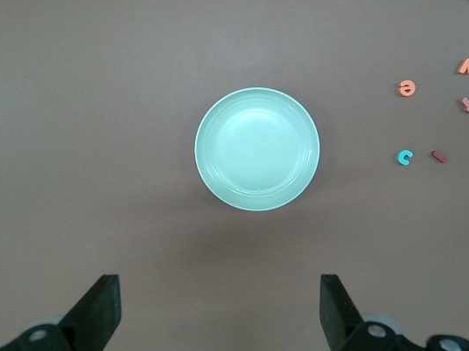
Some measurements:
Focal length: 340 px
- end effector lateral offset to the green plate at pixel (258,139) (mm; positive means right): +36
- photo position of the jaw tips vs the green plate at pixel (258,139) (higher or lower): lower
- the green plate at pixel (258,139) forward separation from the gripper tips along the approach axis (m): 0.397
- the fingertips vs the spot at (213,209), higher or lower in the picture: lower
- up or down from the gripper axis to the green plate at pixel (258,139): up
